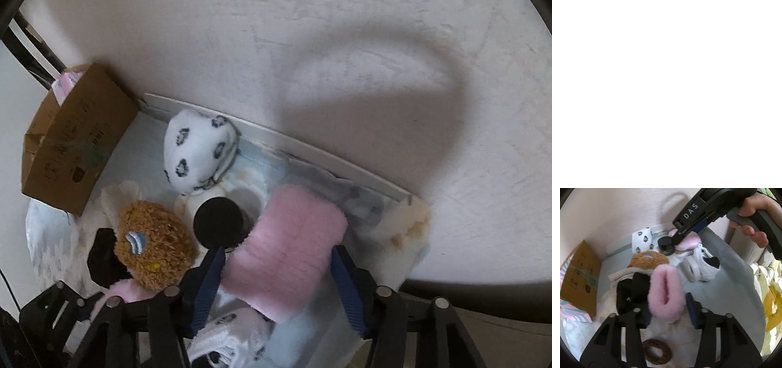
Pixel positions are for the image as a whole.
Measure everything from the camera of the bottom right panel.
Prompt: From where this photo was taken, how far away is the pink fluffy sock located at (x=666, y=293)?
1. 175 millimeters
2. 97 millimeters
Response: 2. 97 millimeters

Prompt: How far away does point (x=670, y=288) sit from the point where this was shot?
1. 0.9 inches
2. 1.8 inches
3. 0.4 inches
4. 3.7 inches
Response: 4. 3.7 inches

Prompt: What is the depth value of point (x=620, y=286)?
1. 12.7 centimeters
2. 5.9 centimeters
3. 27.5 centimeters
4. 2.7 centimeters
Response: 1. 12.7 centimeters

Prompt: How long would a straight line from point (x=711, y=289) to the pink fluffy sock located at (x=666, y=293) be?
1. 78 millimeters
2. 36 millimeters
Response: 1. 78 millimeters

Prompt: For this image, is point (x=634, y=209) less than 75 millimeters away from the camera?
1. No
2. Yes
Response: 1. No

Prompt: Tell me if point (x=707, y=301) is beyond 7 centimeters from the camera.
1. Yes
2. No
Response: 1. Yes

